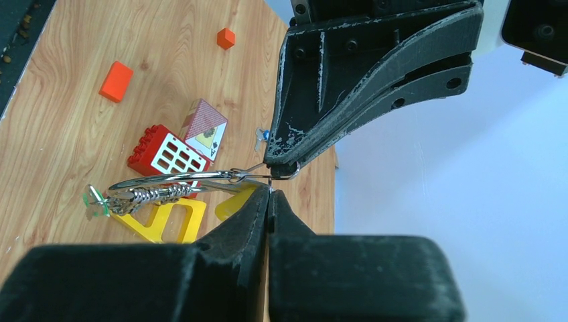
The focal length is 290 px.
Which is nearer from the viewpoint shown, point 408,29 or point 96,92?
point 408,29

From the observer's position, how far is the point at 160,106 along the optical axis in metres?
0.429

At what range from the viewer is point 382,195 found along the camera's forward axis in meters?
0.759

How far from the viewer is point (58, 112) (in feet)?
1.066

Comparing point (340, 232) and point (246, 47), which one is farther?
point (340, 232)

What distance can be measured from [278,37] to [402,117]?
1.320ft

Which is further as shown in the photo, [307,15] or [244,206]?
[307,15]

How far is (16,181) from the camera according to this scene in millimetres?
287

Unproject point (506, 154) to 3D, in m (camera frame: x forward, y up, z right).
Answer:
(0.624, 0.010, 0.494)

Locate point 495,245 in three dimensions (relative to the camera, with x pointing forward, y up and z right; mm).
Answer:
(582, -177, 440)

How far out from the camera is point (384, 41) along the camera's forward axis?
0.500ft

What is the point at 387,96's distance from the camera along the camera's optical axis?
0.505 ft

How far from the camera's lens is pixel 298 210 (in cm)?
67.1

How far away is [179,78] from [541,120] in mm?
737

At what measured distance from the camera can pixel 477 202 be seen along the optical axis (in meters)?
0.626

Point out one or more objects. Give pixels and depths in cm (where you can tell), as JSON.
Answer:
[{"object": "green tag", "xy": [94, 201]}, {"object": "keyring", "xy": [175, 178]}, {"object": "playing-card box", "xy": [205, 126], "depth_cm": 46.5}, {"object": "red holed brick", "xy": [163, 153], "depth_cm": 38.4}]

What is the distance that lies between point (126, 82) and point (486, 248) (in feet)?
2.379

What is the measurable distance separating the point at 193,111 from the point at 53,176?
20.8 centimetres
